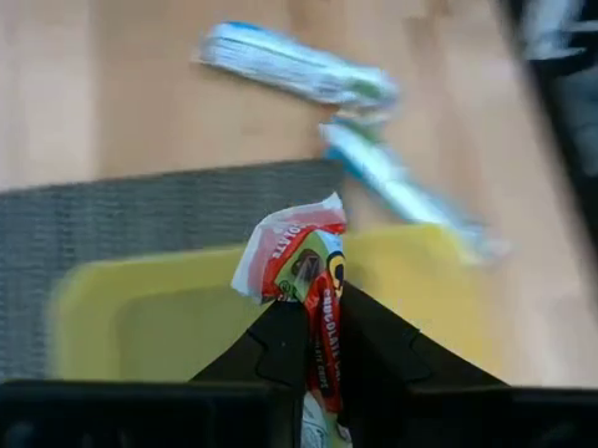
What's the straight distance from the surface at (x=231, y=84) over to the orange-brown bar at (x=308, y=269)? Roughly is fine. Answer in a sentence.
Measured in 3D, the distance from the surface at (x=231, y=84) to the orange-brown bar at (x=308, y=269) is 0.20 metres.
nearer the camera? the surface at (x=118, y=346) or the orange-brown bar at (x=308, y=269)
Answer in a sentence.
In the comparison between the surface at (x=118, y=346) and the orange-brown bar at (x=308, y=269), the closer to the camera is the orange-brown bar at (x=308, y=269).
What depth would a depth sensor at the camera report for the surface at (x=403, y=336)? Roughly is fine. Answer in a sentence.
Relative to the camera, the surface at (x=403, y=336) sits at a depth of 0.07 metres.
